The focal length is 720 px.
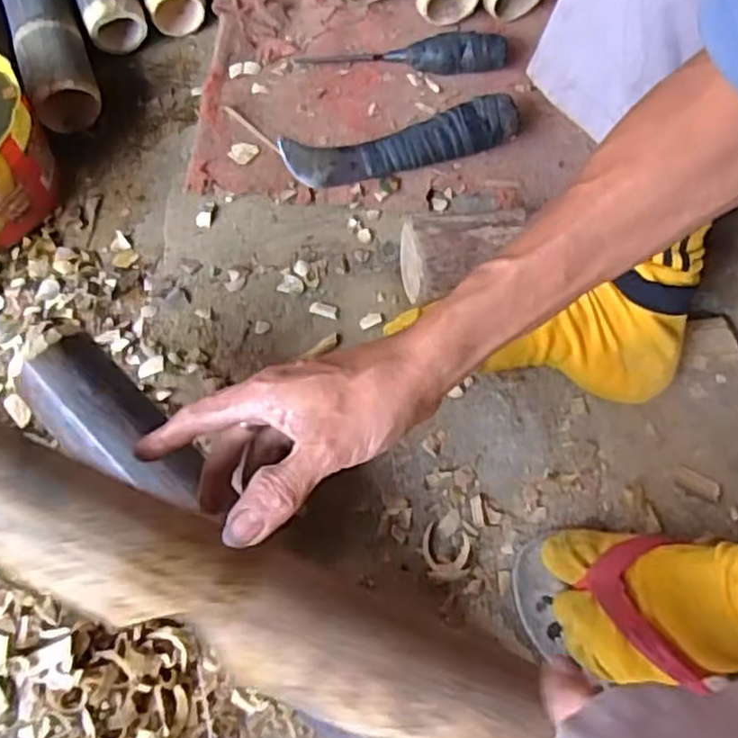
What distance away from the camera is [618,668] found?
0.504 metres

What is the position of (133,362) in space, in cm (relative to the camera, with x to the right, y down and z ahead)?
(-18.4, -0.8, 56.2)

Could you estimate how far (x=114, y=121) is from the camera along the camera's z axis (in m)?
0.626

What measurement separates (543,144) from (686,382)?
0.231m

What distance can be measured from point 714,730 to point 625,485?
305mm

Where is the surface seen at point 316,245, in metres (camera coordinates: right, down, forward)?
(-0.045, -0.108, 0.605)

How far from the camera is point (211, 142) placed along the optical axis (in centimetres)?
61.2

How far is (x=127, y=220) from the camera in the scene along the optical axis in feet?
1.982

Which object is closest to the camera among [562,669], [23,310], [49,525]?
[49,525]

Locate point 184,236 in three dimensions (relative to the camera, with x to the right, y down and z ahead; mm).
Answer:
(-158, -115, 602)

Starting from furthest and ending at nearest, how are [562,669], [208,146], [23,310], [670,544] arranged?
1. [208,146]
2. [23,310]
3. [670,544]
4. [562,669]

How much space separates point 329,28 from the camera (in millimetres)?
654

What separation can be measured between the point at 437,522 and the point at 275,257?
0.243m

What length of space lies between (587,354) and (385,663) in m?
0.274

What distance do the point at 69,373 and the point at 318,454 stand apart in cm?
21.3

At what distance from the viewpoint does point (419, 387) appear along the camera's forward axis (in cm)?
33.3

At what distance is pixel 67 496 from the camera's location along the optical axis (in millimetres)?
333

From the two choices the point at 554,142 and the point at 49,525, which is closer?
the point at 49,525

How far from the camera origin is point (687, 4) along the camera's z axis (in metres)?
0.408

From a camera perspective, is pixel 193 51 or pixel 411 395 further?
pixel 193 51

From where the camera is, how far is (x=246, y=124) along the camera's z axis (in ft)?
2.028

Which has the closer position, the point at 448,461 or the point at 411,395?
the point at 411,395

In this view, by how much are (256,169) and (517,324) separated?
357mm
